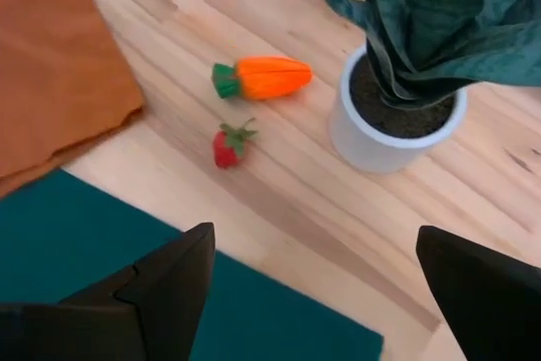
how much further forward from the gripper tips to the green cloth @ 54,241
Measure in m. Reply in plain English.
0.157 m forward.
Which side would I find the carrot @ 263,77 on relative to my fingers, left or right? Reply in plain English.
Confirmed: left.
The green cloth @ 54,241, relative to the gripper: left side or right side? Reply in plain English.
Left, as far as I can tell.
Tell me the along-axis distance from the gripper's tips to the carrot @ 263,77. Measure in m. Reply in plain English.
0.213 m or so.
